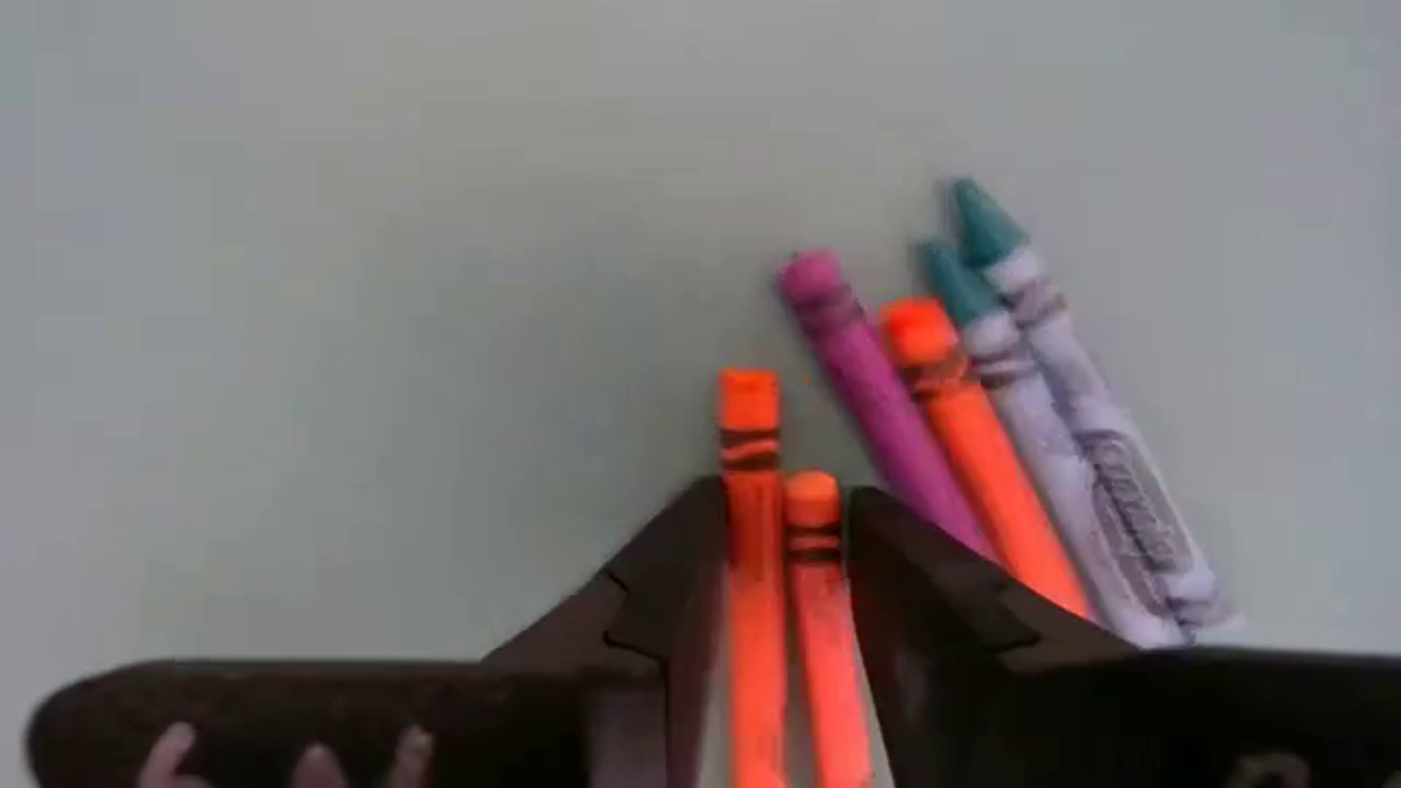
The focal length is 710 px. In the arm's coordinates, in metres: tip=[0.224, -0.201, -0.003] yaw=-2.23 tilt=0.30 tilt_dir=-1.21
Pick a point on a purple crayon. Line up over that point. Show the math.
Purple crayon: pixel (859, 373)
Going straight down, the gripper lands at: (781, 516)
Error right in the image ≈ 0.009 m
Error up in the image ≈ 0.022 m
Image right, in the arm's axes = (cos(yaw), sin(yaw)) = (cos(-2.23), sin(-2.23)) = (-0.612, -0.790)
Image up, in the arm's axes = (-sin(yaw), cos(yaw)) = (0.790, -0.612)
Move = error right × image right + error up × image up = 0.009 × (-0.612, -0.790) + 0.022 × (0.790, -0.612) = (0.012, -0.021) m
Target = tip + move = (0.224, -0.201) + (0.012, -0.021) = (0.236, -0.222) m
Length of the move = √(0.012² + (-0.021)²) = 0.024 m
Lined up before moving (within 0.02 m)? 0.024 ≥ 0.02, so no
